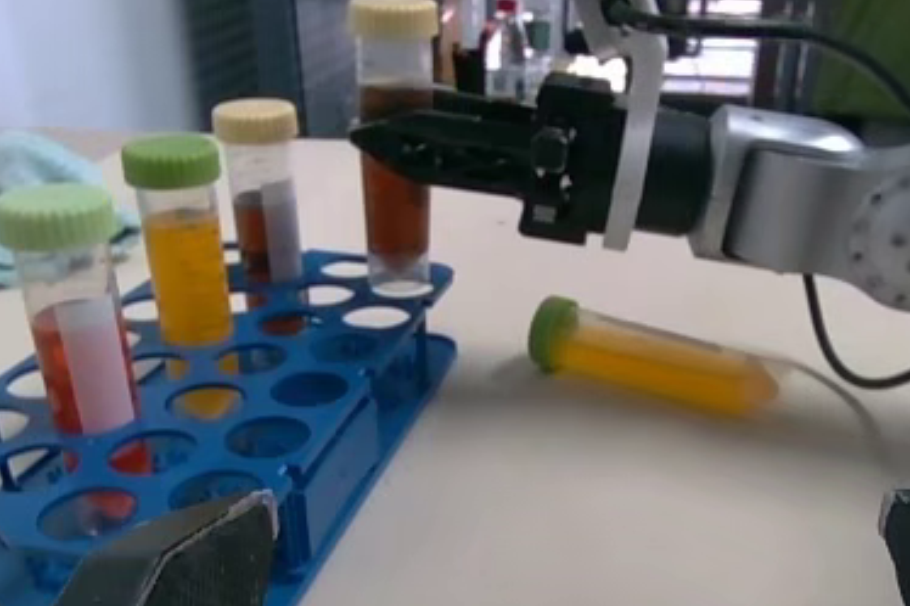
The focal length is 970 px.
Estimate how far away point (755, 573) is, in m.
0.321
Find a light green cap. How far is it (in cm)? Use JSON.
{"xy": [164, 159], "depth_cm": 33.3}
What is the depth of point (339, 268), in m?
0.467
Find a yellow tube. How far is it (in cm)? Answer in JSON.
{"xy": [580, 341], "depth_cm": 43.2}
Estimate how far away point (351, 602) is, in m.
0.307
